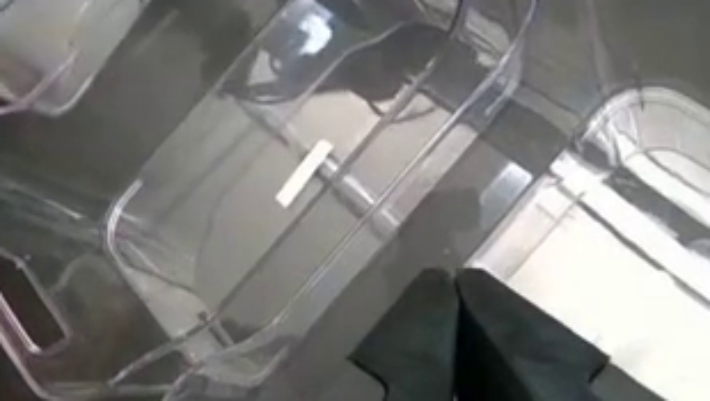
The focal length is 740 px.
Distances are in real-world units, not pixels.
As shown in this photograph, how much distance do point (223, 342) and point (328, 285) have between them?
0.210ft

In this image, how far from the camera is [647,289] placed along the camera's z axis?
0.291 metres

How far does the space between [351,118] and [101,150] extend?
0.168m

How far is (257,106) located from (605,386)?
13.97 inches

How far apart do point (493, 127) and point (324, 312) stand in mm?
120

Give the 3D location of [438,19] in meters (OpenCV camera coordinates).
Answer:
(0.045, -0.096, 0.376)

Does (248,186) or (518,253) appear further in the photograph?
(248,186)

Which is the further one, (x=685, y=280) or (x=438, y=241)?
(x=438, y=241)

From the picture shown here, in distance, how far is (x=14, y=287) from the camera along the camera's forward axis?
1.054 feet

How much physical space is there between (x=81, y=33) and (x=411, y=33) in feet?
0.789

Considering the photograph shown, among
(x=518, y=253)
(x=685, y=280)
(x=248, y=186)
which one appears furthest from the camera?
(x=248, y=186)

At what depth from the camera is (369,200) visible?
0.357m

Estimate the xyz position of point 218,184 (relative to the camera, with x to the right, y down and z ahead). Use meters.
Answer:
(-0.074, -0.009, 0.399)

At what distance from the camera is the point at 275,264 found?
36.8cm

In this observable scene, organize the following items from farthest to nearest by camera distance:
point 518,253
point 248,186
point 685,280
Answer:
point 248,186 → point 518,253 → point 685,280

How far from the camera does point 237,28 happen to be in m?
0.433

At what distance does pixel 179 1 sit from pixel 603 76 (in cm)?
27.3

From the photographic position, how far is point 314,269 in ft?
1.170

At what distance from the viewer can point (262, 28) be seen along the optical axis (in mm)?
425

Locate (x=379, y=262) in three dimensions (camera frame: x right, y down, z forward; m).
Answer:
(0.012, 0.029, 0.346)

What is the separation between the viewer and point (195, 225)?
39.7cm

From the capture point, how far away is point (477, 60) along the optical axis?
14.12 inches

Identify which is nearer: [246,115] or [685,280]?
[685,280]
